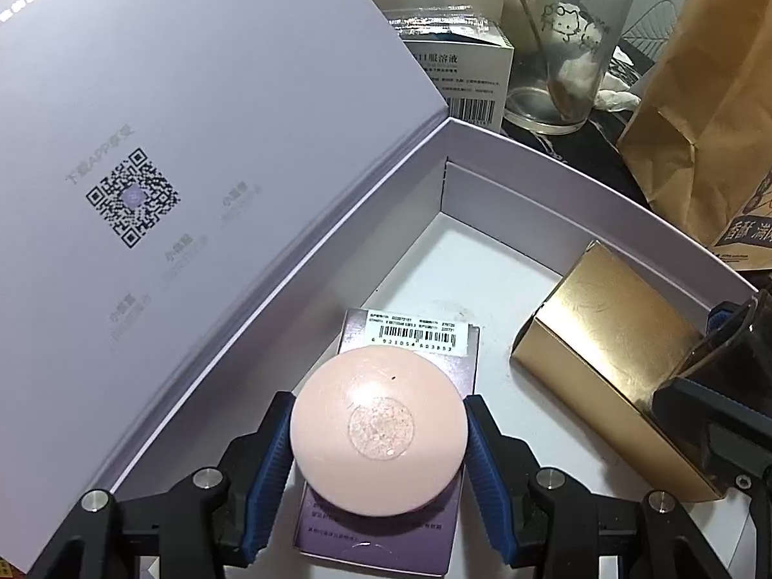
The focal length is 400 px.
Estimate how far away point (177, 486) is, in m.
0.072
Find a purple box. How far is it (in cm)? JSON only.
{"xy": [413, 542], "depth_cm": 10.7}
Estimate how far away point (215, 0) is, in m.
0.085
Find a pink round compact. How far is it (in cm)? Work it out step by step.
Pixel: (377, 421)
Endpoints: (290, 431), (467, 431)
Size in pixels = 467 - 290 = 177 px
Actual size: about 4.8 cm
Depth = focal length * actual size / size in pixels = 400 * 4.8 / 177 = 10.8 cm
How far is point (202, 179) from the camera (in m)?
0.092
